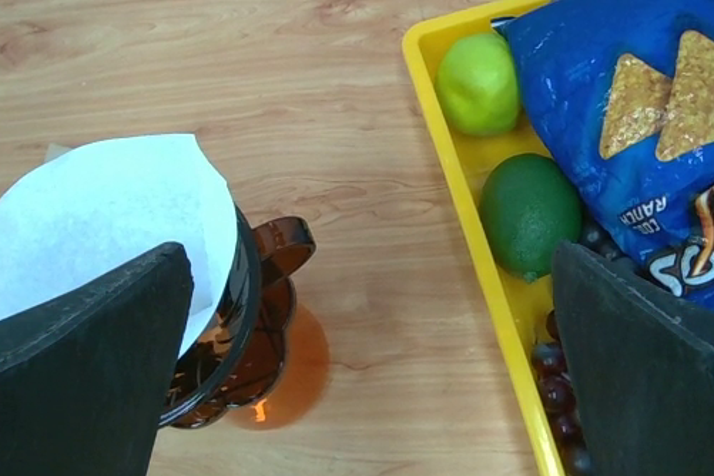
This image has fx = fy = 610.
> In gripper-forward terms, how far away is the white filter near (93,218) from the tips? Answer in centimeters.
5.0cm
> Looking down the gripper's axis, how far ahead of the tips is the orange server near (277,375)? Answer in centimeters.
3.4cm
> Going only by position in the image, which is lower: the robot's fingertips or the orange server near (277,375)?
the orange server near (277,375)
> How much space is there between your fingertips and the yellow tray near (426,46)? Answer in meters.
0.320m
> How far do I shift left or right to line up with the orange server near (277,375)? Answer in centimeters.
3.9cm to the left
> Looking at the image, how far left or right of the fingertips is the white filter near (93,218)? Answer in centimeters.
9.5cm to the left
